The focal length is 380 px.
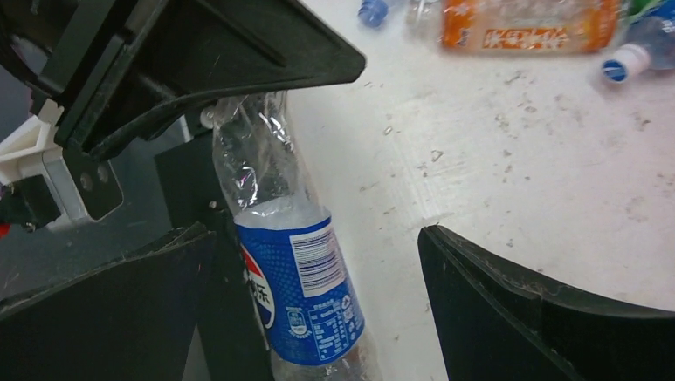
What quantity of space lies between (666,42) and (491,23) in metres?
0.153

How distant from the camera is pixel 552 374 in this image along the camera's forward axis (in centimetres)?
6.8

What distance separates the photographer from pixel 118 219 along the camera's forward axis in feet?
1.470

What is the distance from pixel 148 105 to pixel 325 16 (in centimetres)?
37.4

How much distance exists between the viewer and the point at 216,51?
14.9 cm

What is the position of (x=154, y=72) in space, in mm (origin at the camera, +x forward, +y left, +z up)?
(145, 72, 46)

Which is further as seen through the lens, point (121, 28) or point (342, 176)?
point (342, 176)

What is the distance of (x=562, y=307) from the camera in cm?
6.9

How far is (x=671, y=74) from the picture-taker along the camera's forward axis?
1.309 feet

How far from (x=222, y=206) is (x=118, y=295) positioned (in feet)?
1.183

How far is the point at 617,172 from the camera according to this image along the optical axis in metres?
0.388

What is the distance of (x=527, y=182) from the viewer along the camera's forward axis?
0.397 meters

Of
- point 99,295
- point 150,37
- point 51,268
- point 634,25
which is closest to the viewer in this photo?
point 99,295

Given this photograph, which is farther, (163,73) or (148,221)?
(148,221)

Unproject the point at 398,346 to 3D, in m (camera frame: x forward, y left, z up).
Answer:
(0.383, -0.061, -0.156)

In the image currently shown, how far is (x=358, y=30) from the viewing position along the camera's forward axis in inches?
17.94

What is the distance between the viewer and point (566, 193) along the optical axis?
1.282 feet

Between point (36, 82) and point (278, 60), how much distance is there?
0.091m

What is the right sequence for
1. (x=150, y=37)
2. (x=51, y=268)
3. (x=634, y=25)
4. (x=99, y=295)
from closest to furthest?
(x=99, y=295) → (x=150, y=37) → (x=634, y=25) → (x=51, y=268)

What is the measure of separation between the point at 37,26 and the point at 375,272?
1.105 feet

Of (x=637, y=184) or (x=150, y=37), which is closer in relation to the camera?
(x=150, y=37)

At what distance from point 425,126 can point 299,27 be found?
0.292 m

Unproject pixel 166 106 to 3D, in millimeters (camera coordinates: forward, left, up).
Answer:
(143, 66, 32)
